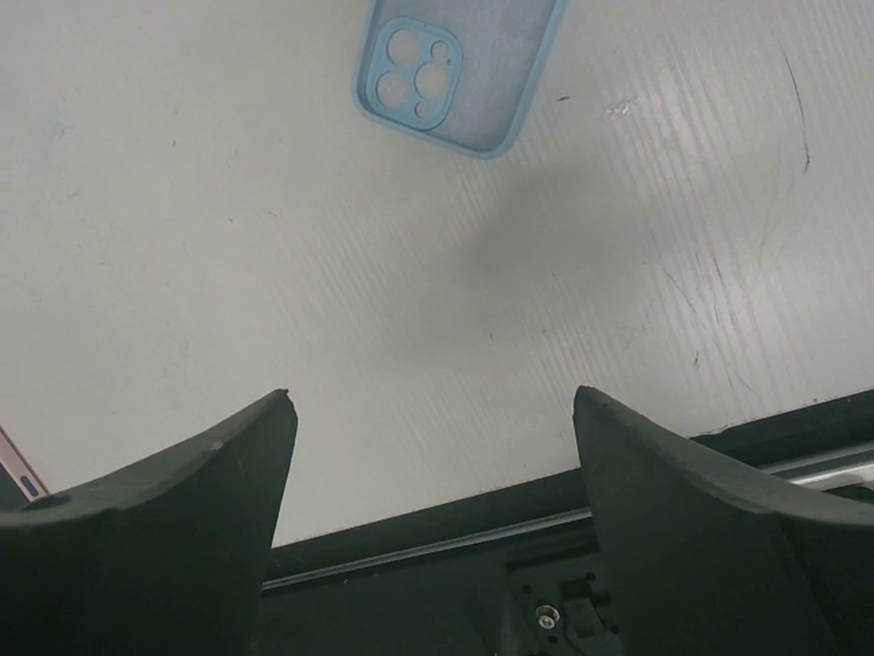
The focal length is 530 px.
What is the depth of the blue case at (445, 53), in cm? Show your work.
True size: about 8.4 cm
Edge pixels: (368, 28), (535, 84)
Size in pixels = sqrt((535 - 368)^2 + (84 - 28)^2) = 176 px
Depth = focal length * true size / size in pixels = 530 * 8.4 / 176 = 25.3 cm
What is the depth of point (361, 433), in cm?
32.9
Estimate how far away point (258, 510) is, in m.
0.118
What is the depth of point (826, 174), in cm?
22.7
